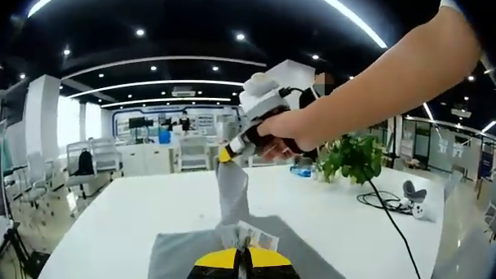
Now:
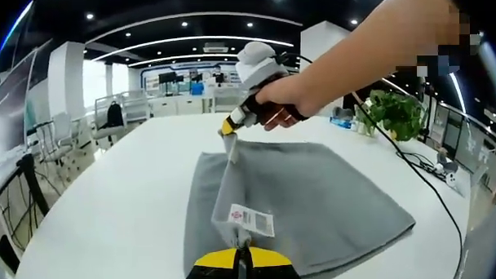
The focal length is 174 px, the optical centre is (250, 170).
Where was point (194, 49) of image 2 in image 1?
[163, 93]
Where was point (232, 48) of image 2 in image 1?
[199, 92]
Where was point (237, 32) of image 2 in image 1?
[203, 76]
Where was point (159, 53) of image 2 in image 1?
[130, 96]
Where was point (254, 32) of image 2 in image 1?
[219, 75]
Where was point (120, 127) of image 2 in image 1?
[91, 176]
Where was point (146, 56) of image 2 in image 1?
[118, 98]
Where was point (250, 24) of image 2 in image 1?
[215, 68]
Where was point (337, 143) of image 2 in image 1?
[292, 202]
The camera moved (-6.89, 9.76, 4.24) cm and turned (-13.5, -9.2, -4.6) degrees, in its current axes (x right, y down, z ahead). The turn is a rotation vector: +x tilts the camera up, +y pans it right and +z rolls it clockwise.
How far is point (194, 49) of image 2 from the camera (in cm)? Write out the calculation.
Same point in image 1: (163, 93)
Lens distortion: too large to triangulate
Estimated depth ≈ 506.7 cm
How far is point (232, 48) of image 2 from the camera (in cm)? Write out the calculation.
Same point in image 1: (199, 92)
Lens distortion: too large to triangulate
Estimated depth ≈ 520.4 cm
